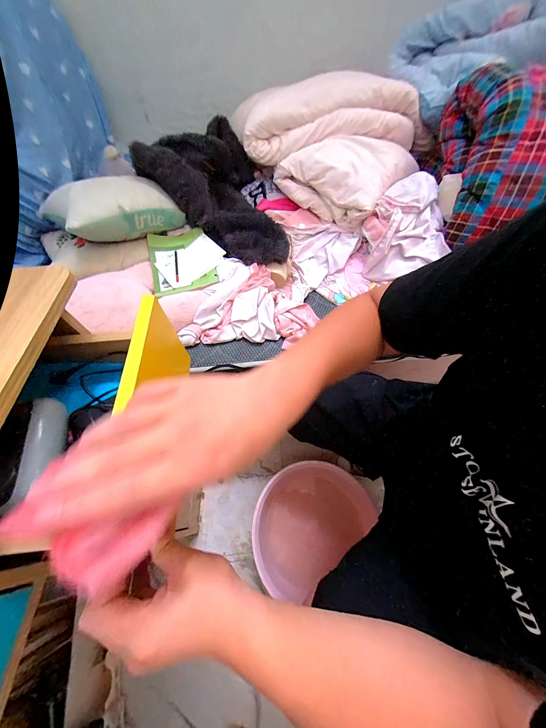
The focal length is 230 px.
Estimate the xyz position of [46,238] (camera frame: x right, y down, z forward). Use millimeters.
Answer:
(-743, -414, 755)

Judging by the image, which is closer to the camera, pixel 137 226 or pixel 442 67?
pixel 137 226

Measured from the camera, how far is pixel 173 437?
173 mm

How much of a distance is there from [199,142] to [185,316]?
622 millimetres

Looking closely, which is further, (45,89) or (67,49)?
(67,49)

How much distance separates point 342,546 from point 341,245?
90.9 cm

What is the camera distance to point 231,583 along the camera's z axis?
0.725 feet

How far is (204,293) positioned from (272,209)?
39.5cm

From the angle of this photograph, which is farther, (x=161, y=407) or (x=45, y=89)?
(x=45, y=89)

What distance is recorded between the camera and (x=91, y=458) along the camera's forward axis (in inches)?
6.53

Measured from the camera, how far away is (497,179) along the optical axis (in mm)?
519

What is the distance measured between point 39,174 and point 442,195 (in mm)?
1258

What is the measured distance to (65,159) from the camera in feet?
2.690

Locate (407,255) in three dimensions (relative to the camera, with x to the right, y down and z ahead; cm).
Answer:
(37.7, -30.5, 64.4)

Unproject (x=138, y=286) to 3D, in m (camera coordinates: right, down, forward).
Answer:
(-0.374, -0.217, 0.641)

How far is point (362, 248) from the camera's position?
76.6 cm

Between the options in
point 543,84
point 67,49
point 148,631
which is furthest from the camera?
point 67,49

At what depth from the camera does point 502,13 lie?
0.695 meters

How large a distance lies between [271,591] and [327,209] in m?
1.105

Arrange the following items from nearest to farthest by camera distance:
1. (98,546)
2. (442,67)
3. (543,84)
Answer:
(98,546) → (543,84) → (442,67)

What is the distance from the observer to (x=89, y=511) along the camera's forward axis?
152 mm

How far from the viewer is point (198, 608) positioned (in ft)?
0.654

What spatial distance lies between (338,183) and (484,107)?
354 millimetres
